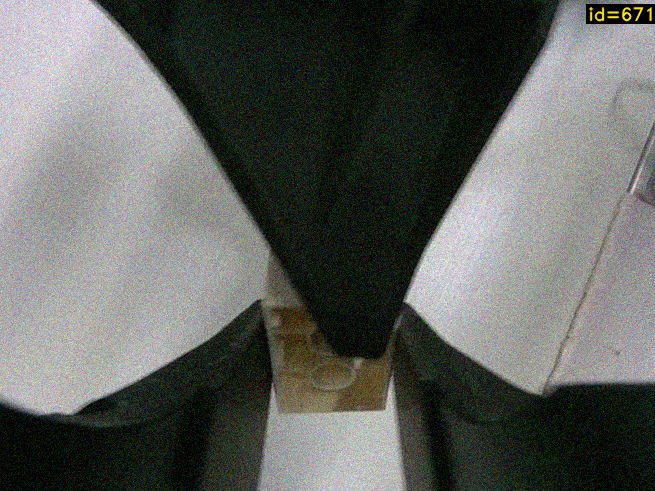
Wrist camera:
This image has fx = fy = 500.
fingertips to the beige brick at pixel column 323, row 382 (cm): 2.1
